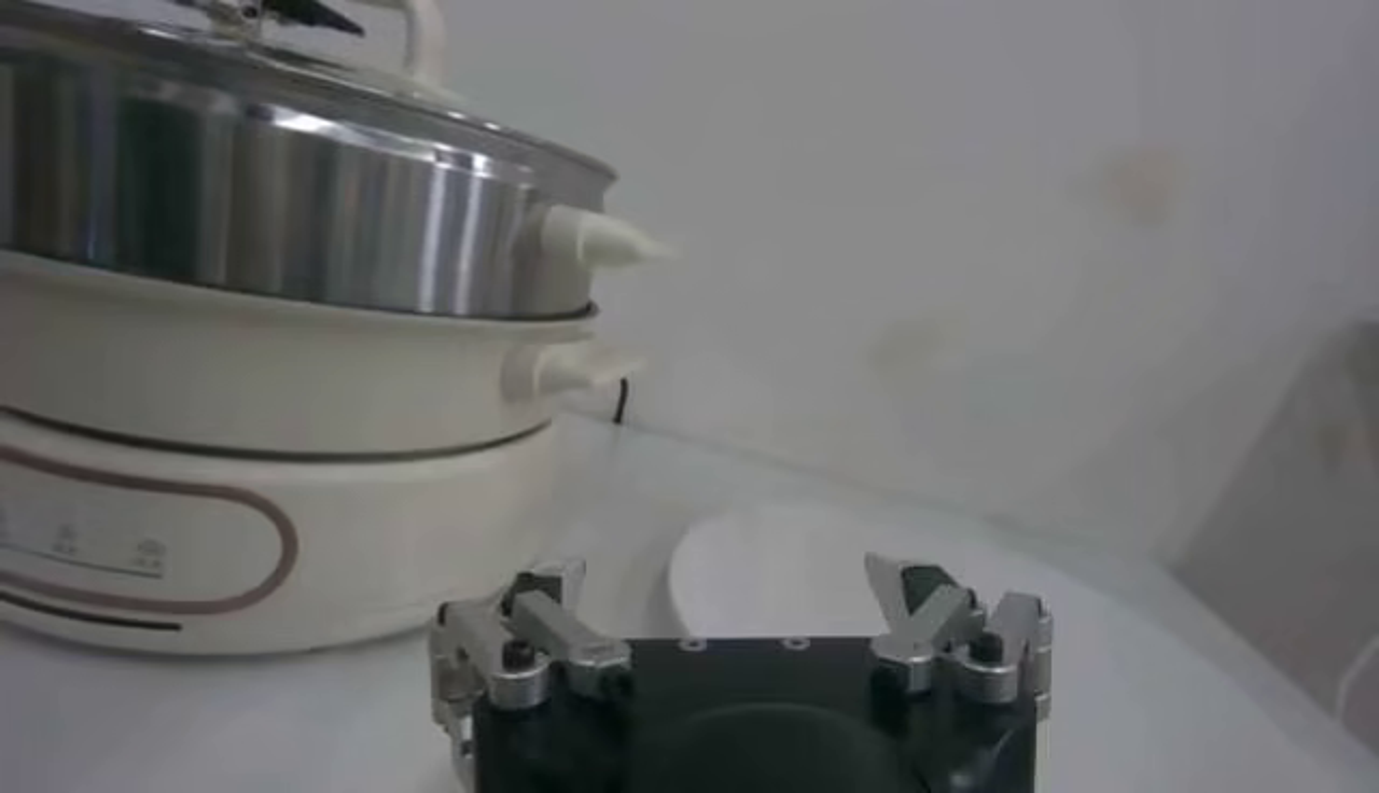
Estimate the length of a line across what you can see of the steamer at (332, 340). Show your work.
Real span ≈ 21.5 cm
Opposite edges: (332, 65), (332, 643)
Apparent span = 643 - 65 = 578 px
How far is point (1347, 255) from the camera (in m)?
0.593
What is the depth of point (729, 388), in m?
0.693
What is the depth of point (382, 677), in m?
0.292
